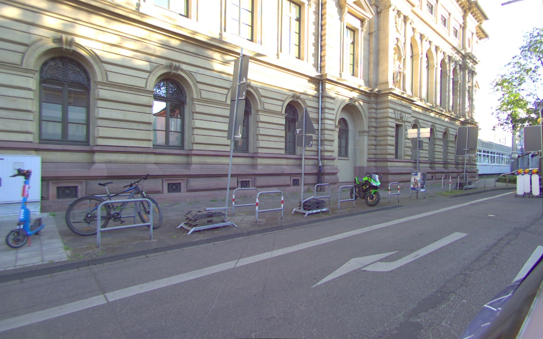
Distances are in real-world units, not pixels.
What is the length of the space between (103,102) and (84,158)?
167 centimetres

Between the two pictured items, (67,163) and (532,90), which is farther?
(532,90)

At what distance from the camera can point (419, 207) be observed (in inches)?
409

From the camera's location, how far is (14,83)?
696 cm

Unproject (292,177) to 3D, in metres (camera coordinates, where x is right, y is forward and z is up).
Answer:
(1.19, 13.33, -0.52)

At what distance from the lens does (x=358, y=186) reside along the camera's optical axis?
11.4m

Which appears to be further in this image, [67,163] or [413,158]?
[413,158]

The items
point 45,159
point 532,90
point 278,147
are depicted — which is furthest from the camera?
point 532,90

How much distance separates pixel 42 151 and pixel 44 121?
2.83ft

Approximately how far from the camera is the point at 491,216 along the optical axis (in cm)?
841

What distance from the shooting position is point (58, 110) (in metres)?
8.07

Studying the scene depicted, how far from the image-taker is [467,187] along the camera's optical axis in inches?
740

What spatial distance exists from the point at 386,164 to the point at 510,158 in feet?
142

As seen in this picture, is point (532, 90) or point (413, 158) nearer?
point (413, 158)

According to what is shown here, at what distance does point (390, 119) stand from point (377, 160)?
2.47 metres

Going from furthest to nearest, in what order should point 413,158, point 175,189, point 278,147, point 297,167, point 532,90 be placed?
point 532,90 → point 413,158 → point 297,167 → point 278,147 → point 175,189

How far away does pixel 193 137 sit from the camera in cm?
1012

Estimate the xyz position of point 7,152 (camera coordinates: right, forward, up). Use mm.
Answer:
(-6399, 6893, 330)

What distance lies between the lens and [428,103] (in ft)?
67.2

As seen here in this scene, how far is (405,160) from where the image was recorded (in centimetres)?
1814

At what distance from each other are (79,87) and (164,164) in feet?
10.8

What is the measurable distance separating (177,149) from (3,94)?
463 centimetres

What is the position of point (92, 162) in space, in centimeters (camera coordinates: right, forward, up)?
(-523, 836, 10)
